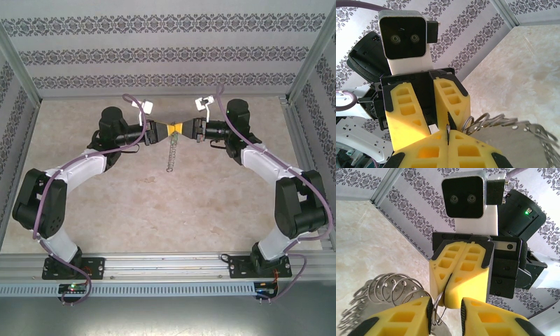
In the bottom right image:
[INFO] point x=385, y=239 distance from viewpoint (mm): 526
[INFO] point x=463, y=271 z-depth (mm): 106
[INFO] 3D dist point x=385, y=239 to point x=365, y=189 (mm): 271
[INFO] point x=495, y=257–point x=405, y=308 distance (mm): 117
